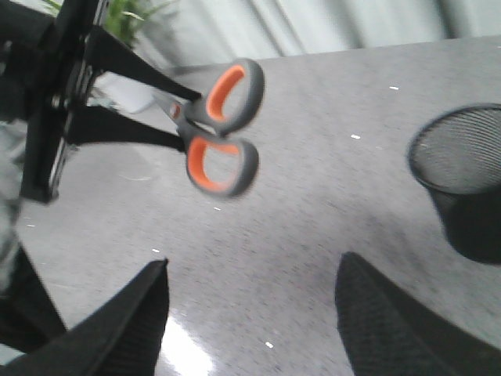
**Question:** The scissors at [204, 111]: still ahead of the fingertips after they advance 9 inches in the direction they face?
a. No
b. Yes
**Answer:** a

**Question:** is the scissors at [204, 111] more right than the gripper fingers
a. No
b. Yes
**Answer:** a

